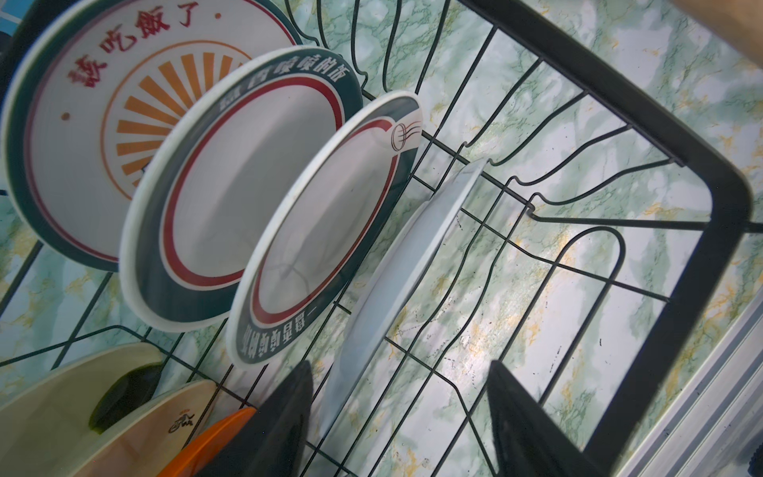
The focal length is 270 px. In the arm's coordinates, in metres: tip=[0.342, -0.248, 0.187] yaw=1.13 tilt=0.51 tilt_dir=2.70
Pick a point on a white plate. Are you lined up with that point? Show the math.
White plate: at (335, 209)
Spot straight below the gripper: (394, 283)
Gap right in the picture: about -0.038 m
Gap up in the picture: about 0.062 m
Picture right, in the arm's axes = (cos(yaw), sin(yaw)) = (cos(1.13), sin(1.13)) = (0.427, 0.904)
Picture up, in the arm's axes = (-sin(yaw), cos(yaw)) = (-0.904, 0.427)
Move = gap right * picture right + gap up * picture up = -0.038 * (0.427, 0.904) + 0.062 * (-0.904, 0.427) = (-0.072, -0.008) m
New position = tip + move = (0.342, -0.248) + (-0.072, -0.008) = (0.270, -0.256) m
Length of the move = sqrt((-0.072)^2 + (-0.008)^2) = 0.072 m
Lined up (within 0.02 m)? 0.072 >= 0.02, so no
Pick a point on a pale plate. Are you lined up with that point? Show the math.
Pale plate: at (234, 154)
Spot straight below the gripper: (394, 283)
Gap right in the picture: about -0.078 m
Gap up in the picture: about 0.083 m
Picture right, in the arm's axes = (cos(yaw), sin(yaw)) = (cos(1.13), sin(1.13)) = (0.427, 0.904)
Picture up, in the arm's axes = (-sin(yaw), cos(yaw)) = (-0.904, 0.427)
Move = gap right * picture right + gap up * picture up = -0.078 * (0.427, 0.904) + 0.083 * (-0.904, 0.427) = (-0.108, -0.035) m
New position = tip + move = (0.342, -0.248) + (-0.108, -0.035) = (0.234, -0.283) m
Length of the move = sqrt((-0.108)^2 + (-0.035)^2) = 0.114 m
Lined up (within 0.02 m)? 0.114 >= 0.02, so no
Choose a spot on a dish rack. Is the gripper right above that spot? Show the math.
Dish rack: at (512, 17)
Spot straight below the gripper: (394, 283)
Gap right in the picture: about 0.052 m
Gap up in the picture: about 0.137 m
Picture right, in the arm's axes = (cos(yaw), sin(yaw)) = (cos(1.13), sin(1.13)) = (0.427, 0.904)
Picture up, in the arm's axes = (-sin(yaw), cos(yaw)) = (-0.904, 0.427)
Move = gap right * picture right + gap up * picture up = 0.052 * (0.427, 0.904) + 0.137 * (-0.904, 0.427) = (-0.102, 0.106) m
New position = tip + move = (0.342, -0.248) + (-0.102, 0.106) = (0.240, -0.142) m
Length of the move = sqrt((-0.102)^2 + 0.106^2) = 0.147 m
Lined up (within 0.02 m)? 0.147 >= 0.02, so no
